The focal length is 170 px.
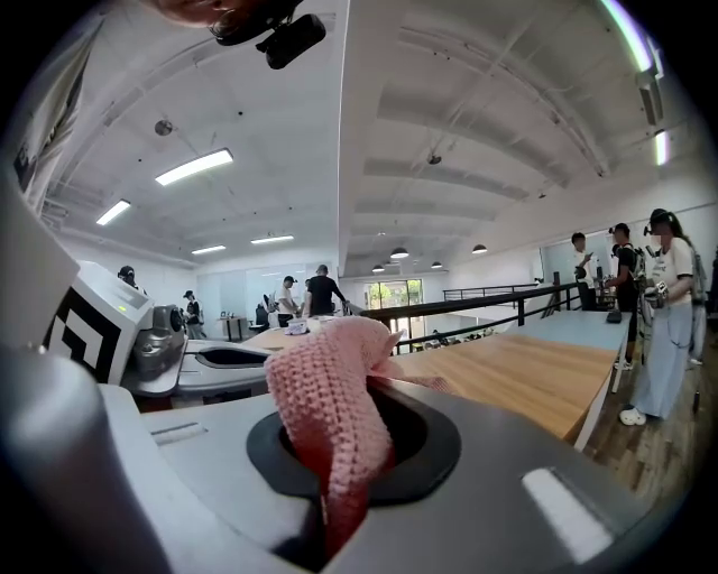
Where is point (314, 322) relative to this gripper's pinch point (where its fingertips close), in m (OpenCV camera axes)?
(-0.449, 0.267, 1.616)

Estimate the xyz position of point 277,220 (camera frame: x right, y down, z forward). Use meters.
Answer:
(-2.482, -2.200, 4.700)

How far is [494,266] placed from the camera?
17.185 ft

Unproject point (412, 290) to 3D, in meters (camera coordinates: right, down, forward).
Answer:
(2.297, -0.031, 7.033)

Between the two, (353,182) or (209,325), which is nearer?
(353,182)

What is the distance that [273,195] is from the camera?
372.3cm

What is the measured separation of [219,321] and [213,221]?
3272 millimetres

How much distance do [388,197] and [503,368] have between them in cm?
467.5

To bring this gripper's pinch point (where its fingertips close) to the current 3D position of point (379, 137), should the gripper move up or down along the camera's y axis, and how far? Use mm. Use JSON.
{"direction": "up", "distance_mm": 2813}

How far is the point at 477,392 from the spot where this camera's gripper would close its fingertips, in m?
0.62

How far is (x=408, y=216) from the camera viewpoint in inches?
203.01

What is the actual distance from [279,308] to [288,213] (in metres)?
2.98

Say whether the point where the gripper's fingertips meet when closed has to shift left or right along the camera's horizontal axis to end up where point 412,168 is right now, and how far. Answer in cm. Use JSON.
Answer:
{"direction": "right", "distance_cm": 123.2}

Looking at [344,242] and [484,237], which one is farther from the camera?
[484,237]

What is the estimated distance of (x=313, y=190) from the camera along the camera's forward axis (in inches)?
149.83

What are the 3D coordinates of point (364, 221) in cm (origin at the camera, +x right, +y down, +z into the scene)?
(18.0, -225.2, 518.1)

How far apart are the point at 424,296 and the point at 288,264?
18.392ft

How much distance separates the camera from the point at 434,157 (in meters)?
1.90

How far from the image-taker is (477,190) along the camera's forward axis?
3.74 meters

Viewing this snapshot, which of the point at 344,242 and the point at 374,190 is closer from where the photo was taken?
the point at 344,242

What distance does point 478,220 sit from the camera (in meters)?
5.17

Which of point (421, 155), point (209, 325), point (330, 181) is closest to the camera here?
point (421, 155)

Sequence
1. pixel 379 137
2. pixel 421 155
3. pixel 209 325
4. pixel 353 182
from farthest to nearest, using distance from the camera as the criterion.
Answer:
pixel 209 325, pixel 421 155, pixel 379 137, pixel 353 182

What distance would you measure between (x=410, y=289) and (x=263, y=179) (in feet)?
20.79

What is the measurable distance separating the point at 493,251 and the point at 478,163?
3.59 m

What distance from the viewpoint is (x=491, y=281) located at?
17.641 ft

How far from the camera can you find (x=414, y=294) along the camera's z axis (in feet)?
23.05
